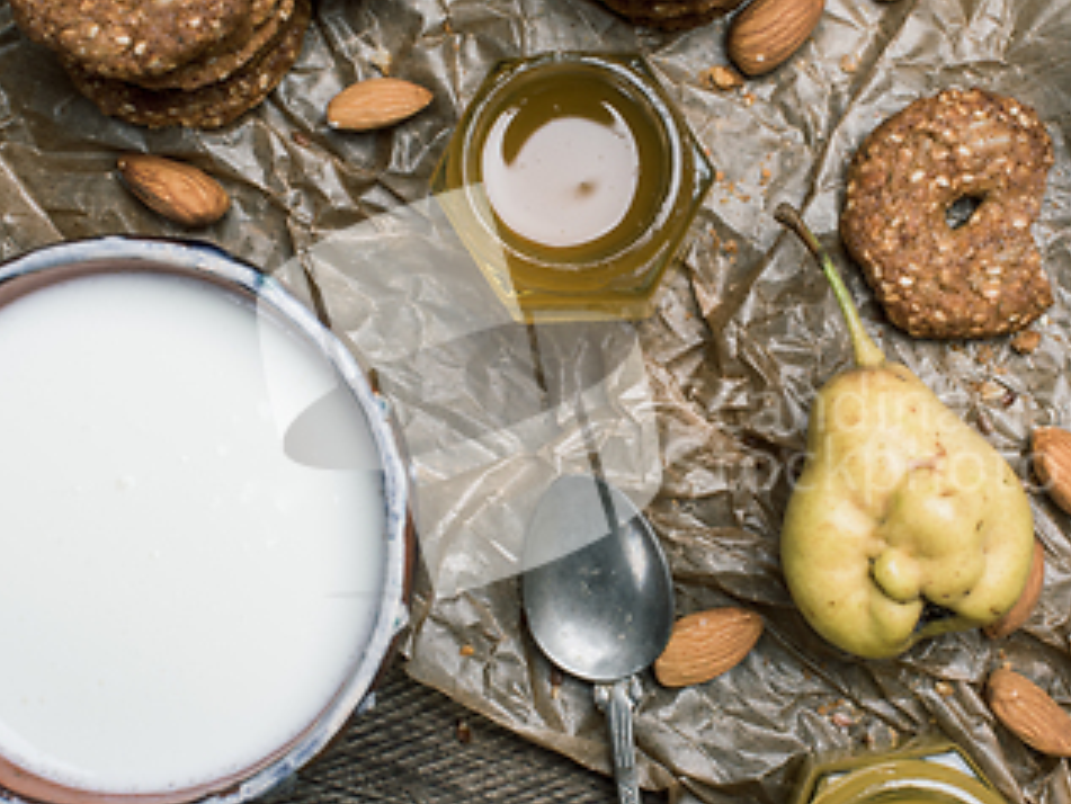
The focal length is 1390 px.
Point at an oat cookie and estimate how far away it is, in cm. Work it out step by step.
Position in the image: (924, 204)
Edges: (951, 336), (954, 92)
Span in pixels = sqrt((954 - 951)^2 + (336 - 92)^2) = 244 px
Real span: about 5.2 cm
Distance = focal length * real span / span in pixels = 1390 * 5.2 / 244 = 29.6 cm
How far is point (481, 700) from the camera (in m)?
0.296
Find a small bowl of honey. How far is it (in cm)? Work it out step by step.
Position in the image: (572, 184)
Edges: (555, 55), (589, 319)
Span in pixels = sqrt((589 - 555)^2 + (319 - 55)^2) = 266 px
Real span: about 5.7 cm
Distance = focal length * real span / span in pixels = 1390 * 5.7 / 266 = 29.8 cm
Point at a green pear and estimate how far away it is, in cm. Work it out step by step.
Position in the image: (897, 505)
Edges: (788, 207), (930, 633)
Span in pixels = sqrt((930 - 788)^2 + (633 - 207)^2) = 449 px
Real span: about 8.9 cm
Distance = focal length * real span / span in pixels = 1390 * 8.9 / 449 = 27.6 cm
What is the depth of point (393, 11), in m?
0.299
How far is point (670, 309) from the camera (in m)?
0.304
